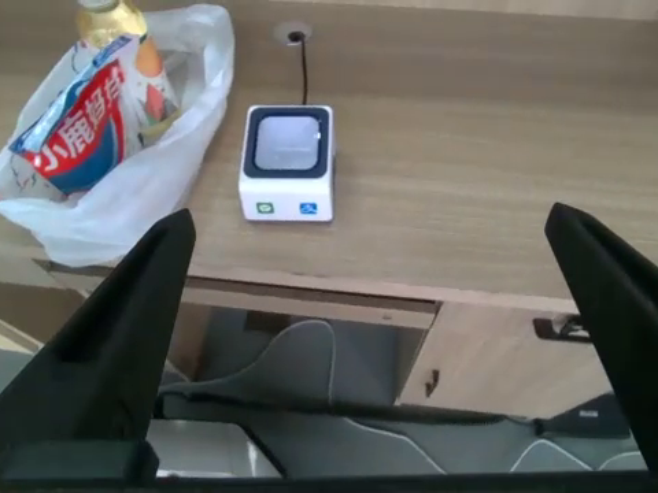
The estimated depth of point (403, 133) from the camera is 0.56 m.
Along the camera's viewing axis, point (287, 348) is 1.14 m out.
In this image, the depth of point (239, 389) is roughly 1.10 m.
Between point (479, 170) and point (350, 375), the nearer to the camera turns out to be point (479, 170).
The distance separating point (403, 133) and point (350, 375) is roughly 0.72 m.
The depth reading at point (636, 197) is 0.50 m.
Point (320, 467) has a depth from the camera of 1.02 m.
